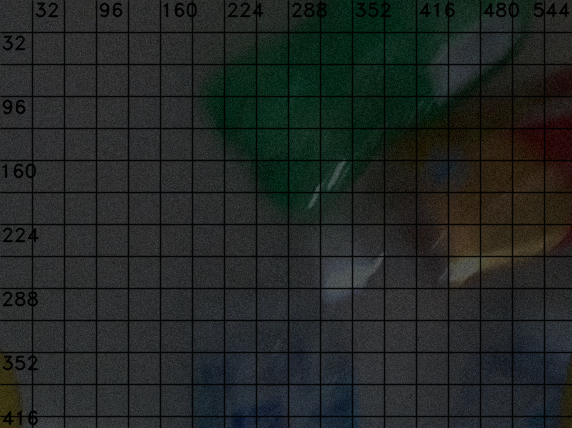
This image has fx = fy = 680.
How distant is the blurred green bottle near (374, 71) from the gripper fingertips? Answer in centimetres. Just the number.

14.1

